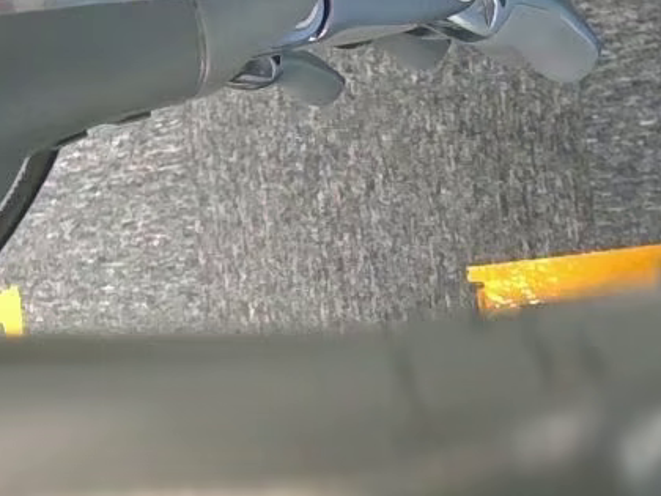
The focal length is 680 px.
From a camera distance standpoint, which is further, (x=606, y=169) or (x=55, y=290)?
(x=55, y=290)

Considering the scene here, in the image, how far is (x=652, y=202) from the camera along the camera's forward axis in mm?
544

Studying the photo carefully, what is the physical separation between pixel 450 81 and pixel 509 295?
0.208 meters

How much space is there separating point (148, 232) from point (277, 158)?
21.6cm

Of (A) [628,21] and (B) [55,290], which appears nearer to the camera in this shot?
(A) [628,21]

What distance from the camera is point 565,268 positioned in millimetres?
592

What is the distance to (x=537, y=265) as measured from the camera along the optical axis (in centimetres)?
60.6

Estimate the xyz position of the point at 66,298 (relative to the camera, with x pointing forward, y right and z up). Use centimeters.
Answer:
(96.0, -34.5, -6.6)

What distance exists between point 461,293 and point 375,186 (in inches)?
5.42

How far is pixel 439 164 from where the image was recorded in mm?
644

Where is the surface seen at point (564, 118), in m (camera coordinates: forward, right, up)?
(0.574, 0.205, 0.113)

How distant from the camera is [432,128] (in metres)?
0.643

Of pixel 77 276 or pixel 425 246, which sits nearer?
pixel 425 246

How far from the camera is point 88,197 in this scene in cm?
91.0

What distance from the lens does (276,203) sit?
29.72 inches

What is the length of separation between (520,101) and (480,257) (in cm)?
14.9

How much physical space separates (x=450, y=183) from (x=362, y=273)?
136 mm

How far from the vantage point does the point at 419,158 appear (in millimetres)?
654

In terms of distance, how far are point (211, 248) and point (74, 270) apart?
0.784 feet

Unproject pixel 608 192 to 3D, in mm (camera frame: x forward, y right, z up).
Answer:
(563, 240, 47)

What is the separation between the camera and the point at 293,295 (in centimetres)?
75.8
